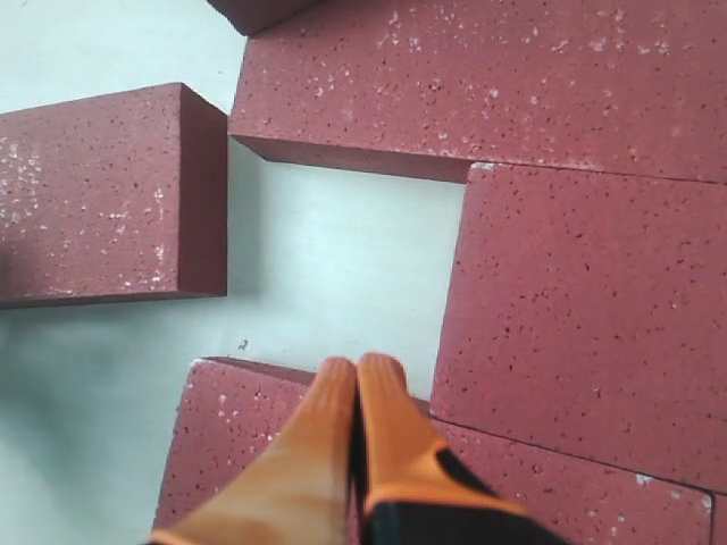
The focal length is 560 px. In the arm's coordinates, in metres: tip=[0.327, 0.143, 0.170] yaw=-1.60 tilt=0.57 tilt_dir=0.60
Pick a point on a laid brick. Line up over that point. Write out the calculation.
Laid brick: pixel (591, 319)
Where the gripper would land: (463, 349)
Gap right in the image ~ 0.053 m
Gap up in the image ~ 0.015 m
Image right, in the arm's axes = (cos(yaw), sin(yaw)) = (cos(-1.60), sin(-1.60)) = (-0.029, -1.000)
Image up, in the arm's axes = (-sin(yaw), cos(yaw)) = (1.000, -0.029)
Move = gap right * image right + gap up * image up = 0.053 * (-0.029, -1.000) + 0.015 * (1.000, -0.029) = (0.013, -0.053) m
New position = tip + move = (0.327, 0.143) + (0.013, -0.053) = (0.340, 0.090) m
Length of the move = sqrt(0.013**2 + (-0.053)**2) = 0.055 m
Lined up before the move (within 0.02 m)? 0.055 >= 0.02, so no
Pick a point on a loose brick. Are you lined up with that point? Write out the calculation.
Loose brick: pixel (103, 193)
Where the gripper would land: (463, 349)
Gap right in the image ~ -0.202 m
Gap up in the image ~ 0.079 m
Image right, in the arm's axes = (cos(yaw), sin(yaw)) = (cos(-1.60), sin(-1.60)) = (-0.029, -1.000)
Image up, in the arm's axes = (-sin(yaw), cos(yaw)) = (1.000, -0.029)
Move = gap right * image right + gap up * image up = -0.202 * (-0.029, -1.000) + 0.079 * (1.000, -0.029) = (0.085, 0.200) m
New position = tip + move = (0.327, 0.143) + (0.085, 0.200) = (0.412, 0.343) m
Length of the move = sqrt(0.085**2 + 0.200**2) = 0.217 m
Lined up (within 0.02 m)? 0.217 >= 0.02, so no
